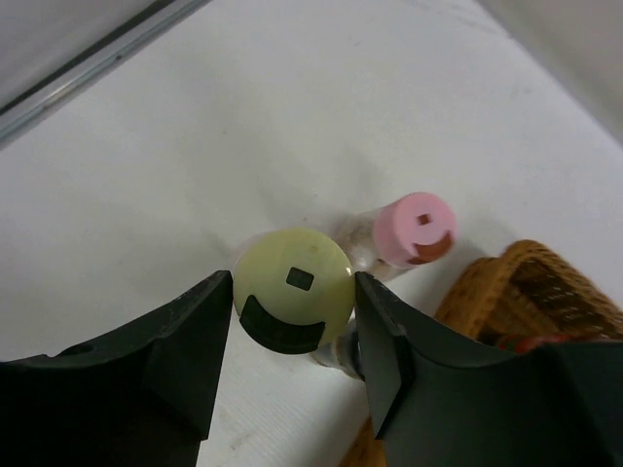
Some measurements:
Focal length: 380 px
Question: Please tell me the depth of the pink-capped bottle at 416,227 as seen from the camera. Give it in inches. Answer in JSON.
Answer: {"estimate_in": 9.7}

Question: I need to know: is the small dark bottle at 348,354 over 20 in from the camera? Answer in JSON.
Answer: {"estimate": false}

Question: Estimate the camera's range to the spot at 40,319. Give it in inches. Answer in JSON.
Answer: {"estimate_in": 10.7}

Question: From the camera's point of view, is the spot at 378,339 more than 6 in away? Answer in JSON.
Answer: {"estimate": false}

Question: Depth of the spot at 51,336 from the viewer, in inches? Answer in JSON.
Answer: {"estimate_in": 10.7}

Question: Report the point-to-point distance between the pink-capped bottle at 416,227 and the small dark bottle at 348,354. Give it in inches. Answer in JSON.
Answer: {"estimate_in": 3.6}

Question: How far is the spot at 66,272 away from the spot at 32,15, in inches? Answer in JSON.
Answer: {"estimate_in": 8.4}

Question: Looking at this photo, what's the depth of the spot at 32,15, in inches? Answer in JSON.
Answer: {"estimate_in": 12.0}

